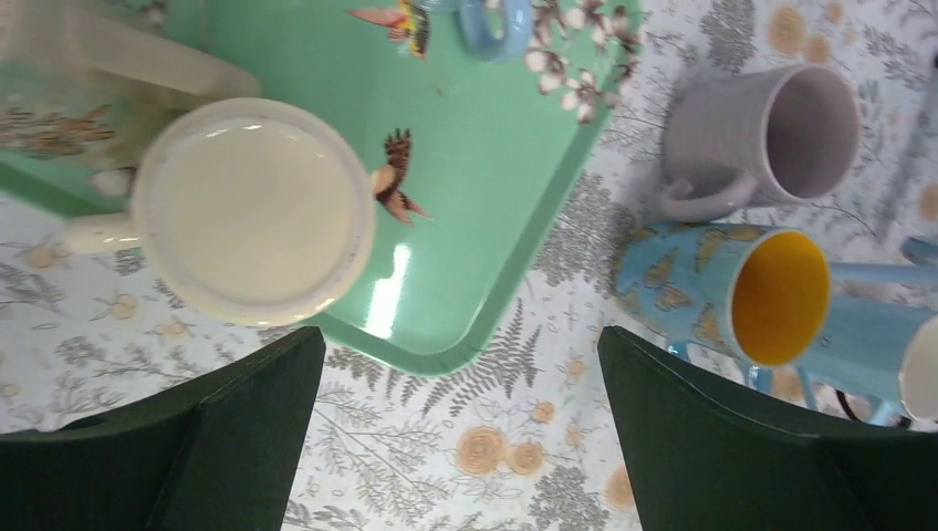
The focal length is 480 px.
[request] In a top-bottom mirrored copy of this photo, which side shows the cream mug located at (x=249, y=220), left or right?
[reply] left
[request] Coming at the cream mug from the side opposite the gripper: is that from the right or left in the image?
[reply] left
